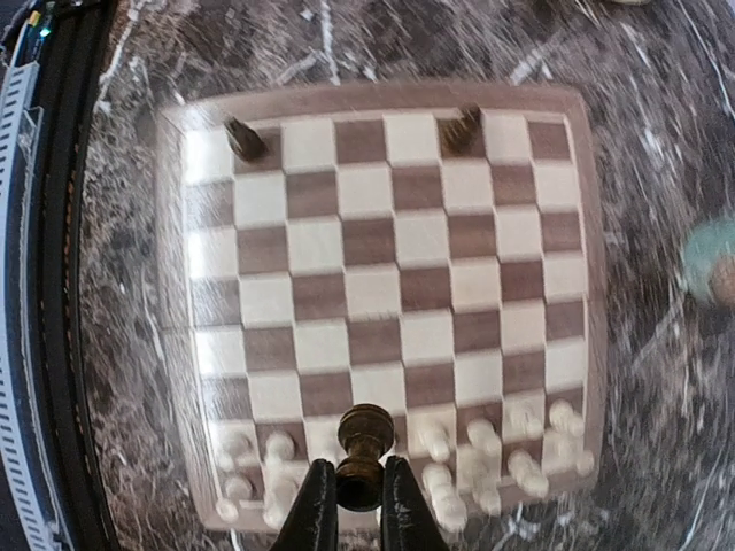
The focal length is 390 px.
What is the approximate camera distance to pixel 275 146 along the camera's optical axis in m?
0.22

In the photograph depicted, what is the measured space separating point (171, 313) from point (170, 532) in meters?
0.19

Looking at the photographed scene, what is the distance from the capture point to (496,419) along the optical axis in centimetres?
22.5

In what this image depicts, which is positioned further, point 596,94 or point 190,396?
point 596,94

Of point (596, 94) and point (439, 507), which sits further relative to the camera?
point (596, 94)

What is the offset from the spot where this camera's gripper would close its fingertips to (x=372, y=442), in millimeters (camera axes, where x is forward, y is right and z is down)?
(8, 4, -7)

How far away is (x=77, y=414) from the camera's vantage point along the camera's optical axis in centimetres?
24.6

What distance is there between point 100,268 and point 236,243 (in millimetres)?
120

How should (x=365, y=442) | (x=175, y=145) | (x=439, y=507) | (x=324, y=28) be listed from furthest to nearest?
1. (x=324, y=28)
2. (x=175, y=145)
3. (x=439, y=507)
4. (x=365, y=442)

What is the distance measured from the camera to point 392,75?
0.25m

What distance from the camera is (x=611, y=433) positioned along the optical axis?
0.25m

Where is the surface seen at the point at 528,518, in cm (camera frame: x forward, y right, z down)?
(25.1, 13.6, 19.1)

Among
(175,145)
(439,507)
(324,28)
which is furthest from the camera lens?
(324,28)

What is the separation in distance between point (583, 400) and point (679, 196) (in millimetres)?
199

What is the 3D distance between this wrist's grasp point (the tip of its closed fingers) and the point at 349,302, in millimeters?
135

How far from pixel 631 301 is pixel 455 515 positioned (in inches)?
8.18

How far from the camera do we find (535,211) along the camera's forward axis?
225 mm

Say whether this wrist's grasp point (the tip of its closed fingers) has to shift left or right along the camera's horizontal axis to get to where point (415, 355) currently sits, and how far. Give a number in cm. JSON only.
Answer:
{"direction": "right", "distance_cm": 3.3}

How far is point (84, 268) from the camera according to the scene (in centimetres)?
24.5

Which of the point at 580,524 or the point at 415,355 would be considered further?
the point at 580,524

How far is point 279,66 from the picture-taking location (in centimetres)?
24.9

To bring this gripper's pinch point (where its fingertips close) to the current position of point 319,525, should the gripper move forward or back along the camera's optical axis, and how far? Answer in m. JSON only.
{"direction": "back", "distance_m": 0.030}

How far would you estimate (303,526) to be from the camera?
0.06 m

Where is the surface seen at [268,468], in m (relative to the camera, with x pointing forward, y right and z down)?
(0.221, -0.055, 0.120)

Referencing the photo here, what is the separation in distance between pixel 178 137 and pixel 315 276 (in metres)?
0.12

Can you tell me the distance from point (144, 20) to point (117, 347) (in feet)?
0.87

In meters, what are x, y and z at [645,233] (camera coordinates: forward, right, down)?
(0.255, 0.230, -0.034)
